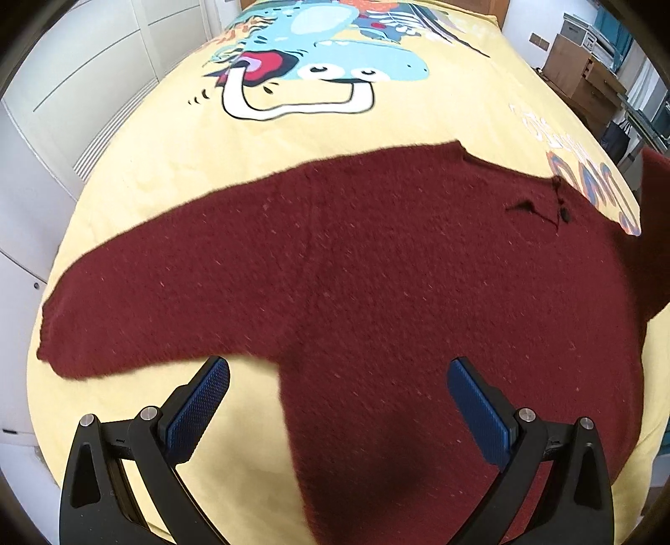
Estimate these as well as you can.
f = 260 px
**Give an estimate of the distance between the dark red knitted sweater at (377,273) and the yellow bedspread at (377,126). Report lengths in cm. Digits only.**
21.8

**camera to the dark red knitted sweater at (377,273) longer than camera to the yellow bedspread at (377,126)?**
no

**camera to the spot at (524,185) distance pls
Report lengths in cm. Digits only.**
24.5

